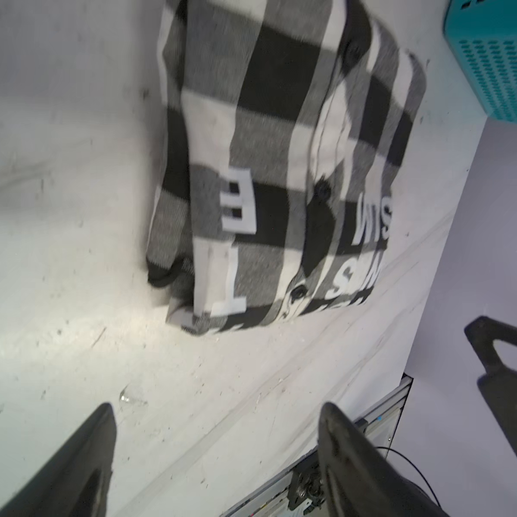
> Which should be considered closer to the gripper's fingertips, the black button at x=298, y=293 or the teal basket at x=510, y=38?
black button
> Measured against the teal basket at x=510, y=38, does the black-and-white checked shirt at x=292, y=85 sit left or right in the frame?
left
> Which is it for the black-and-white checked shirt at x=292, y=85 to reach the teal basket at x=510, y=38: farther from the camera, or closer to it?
farther
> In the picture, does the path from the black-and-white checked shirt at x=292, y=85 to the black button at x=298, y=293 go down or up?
down
